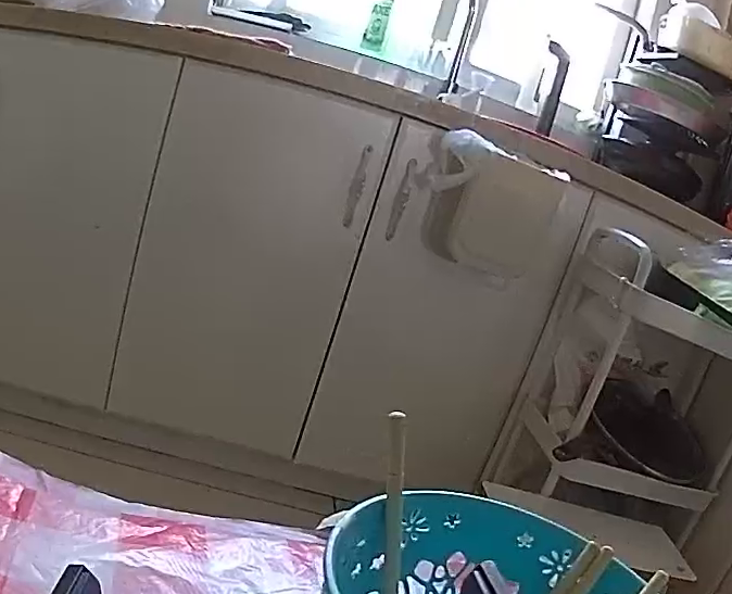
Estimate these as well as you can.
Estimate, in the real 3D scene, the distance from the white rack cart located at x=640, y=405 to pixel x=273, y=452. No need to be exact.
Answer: 70 cm
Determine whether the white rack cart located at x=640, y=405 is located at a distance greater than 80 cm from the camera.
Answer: Yes
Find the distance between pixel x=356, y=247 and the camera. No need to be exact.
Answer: 114 cm
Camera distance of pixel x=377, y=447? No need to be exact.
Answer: 125 cm
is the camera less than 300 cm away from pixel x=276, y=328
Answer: Yes
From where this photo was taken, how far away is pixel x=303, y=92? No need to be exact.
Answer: 107 cm
